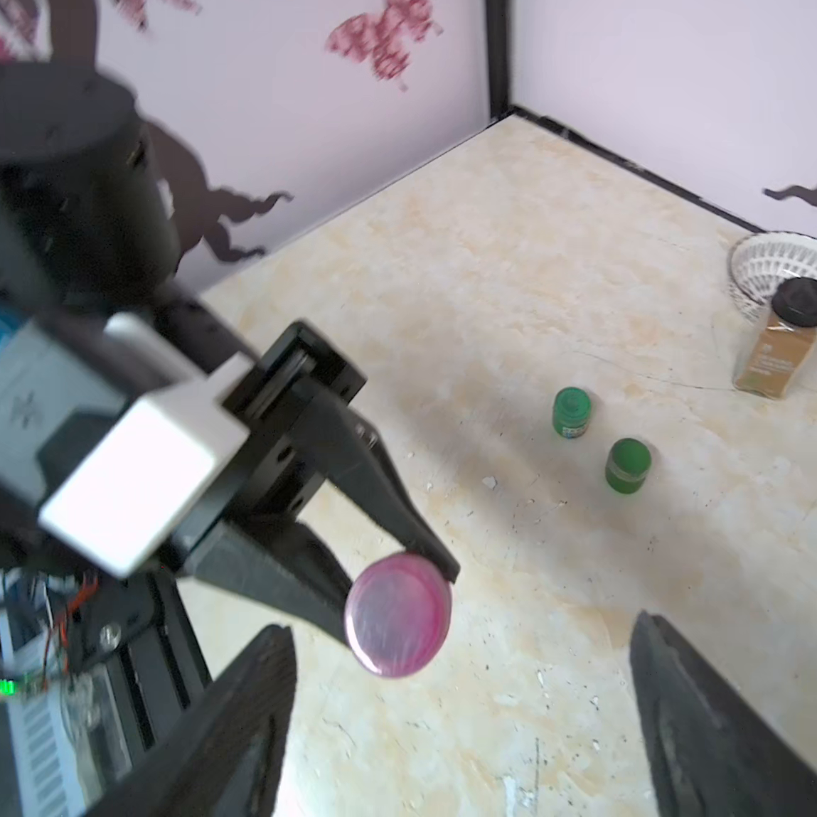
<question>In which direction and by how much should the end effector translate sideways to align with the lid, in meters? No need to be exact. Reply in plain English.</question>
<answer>Looks like 0.02 m to the left.</answer>
